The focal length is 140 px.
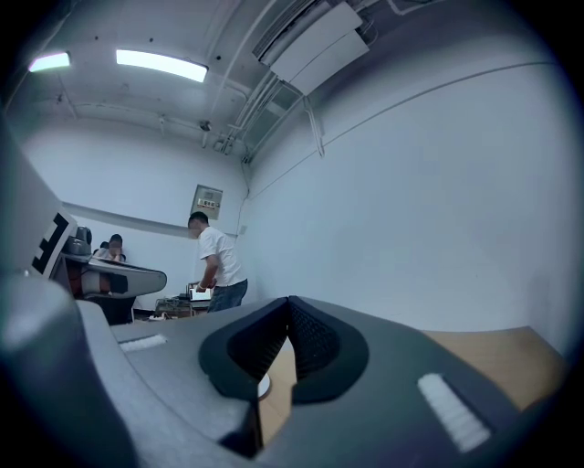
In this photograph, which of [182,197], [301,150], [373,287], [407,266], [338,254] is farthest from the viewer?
[182,197]

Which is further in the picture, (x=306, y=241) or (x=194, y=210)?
(x=194, y=210)

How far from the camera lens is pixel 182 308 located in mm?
1494

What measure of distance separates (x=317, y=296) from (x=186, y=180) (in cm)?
257.3

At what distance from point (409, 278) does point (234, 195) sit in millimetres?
2691

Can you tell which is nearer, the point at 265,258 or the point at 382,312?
the point at 382,312

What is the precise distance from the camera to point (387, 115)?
0.685 metres

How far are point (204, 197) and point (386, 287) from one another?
2.659 metres

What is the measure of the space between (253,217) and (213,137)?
5.386ft

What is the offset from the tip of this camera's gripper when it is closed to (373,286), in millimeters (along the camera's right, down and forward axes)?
(469, 261, 567)

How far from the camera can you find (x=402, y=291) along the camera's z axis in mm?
547

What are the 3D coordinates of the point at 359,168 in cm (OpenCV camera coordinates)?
(47.5, -42.8, 85.9)

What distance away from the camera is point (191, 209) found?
1982mm

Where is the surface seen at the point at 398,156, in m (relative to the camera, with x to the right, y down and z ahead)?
(0.642, -0.438, 0.645)

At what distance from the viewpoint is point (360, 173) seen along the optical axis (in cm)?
84.5

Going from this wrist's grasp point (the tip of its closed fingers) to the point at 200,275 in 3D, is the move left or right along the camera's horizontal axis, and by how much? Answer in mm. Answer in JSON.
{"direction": "left", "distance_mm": 1460}

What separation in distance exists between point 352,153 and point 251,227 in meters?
1.717

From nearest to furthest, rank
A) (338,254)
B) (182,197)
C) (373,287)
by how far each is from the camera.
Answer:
(373,287), (338,254), (182,197)

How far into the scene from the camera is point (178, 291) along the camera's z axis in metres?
1.700

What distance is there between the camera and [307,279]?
42.50 inches

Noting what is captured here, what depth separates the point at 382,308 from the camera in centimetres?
60.2

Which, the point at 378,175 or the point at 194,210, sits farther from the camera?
the point at 194,210

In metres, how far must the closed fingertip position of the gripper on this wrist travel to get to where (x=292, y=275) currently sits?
1.169

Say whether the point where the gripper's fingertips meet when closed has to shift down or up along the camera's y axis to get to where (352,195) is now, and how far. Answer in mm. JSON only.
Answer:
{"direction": "up", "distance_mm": 291}

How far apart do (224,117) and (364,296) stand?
274.1 cm

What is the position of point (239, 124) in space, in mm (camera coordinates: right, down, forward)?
(-800, -1648, 1786)

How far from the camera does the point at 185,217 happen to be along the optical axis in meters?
1.915
